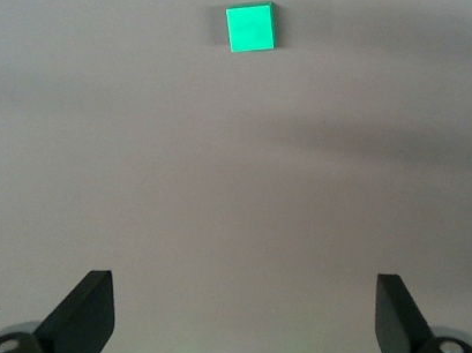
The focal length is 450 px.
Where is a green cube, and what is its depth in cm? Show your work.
Position in the image: (248, 21)
Endpoints: (248, 3), (252, 49)
Span in the image = √((252 − 248)² + (49 − 3)²) = 46 px
True span ≈ 3.6 cm
Distance from the camera = focal length × true span ÷ span in the image = 450 × 3.6 ÷ 46 = 35.2 cm
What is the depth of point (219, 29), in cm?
39.3
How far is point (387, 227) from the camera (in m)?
0.461
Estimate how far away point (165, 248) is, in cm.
48.7
